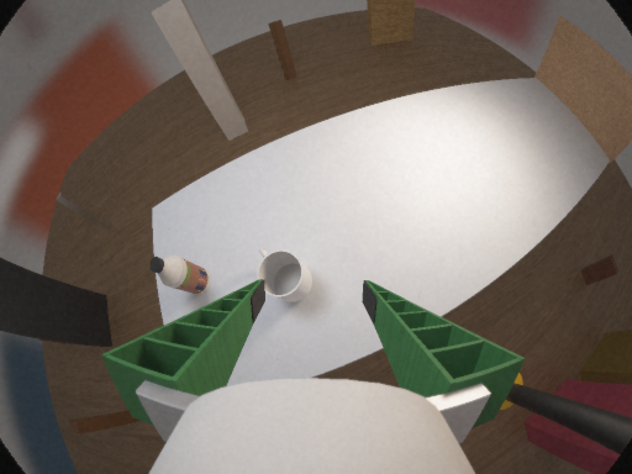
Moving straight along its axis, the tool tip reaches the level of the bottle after 24.5 centimetres.
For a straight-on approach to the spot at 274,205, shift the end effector 9.6 centimetres left and 6.1 centimetres up.
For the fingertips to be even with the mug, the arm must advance 31.9 centimetres.
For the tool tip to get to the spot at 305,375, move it 1.8 centimetres left, 26.7 centimetres down and 21.7 centimetres forward.
